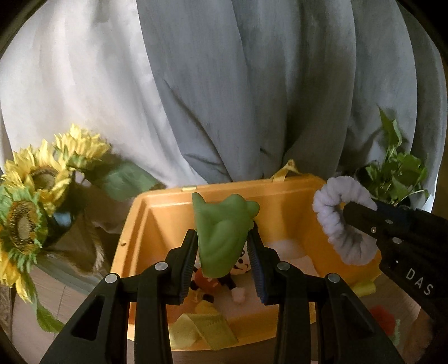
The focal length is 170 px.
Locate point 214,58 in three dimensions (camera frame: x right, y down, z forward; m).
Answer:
(-0.010, -0.162, 0.167)

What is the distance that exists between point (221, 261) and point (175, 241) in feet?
0.679

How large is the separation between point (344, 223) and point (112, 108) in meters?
0.304

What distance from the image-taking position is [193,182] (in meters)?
0.341

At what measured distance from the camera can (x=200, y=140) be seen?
0.307m

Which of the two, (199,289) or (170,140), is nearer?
(199,289)

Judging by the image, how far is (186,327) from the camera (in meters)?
0.085

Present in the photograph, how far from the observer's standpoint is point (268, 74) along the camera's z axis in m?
0.198

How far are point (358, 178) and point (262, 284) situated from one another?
28.6 centimetres

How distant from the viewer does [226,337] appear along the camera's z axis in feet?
0.265

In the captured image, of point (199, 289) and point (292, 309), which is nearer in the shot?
point (292, 309)

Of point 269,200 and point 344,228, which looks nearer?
point 344,228

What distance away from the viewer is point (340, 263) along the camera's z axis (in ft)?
0.600

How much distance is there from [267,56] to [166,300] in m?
0.275

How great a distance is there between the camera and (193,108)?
23.4 cm

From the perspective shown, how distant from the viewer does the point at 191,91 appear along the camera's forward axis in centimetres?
21.3

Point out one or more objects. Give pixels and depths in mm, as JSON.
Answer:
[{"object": "open yellow bin", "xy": [145, 221], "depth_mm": 205}, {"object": "green plush", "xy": [221, 232], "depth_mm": 83}]

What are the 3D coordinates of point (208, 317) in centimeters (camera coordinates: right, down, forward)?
(-0.9, 8.1, 8.7)
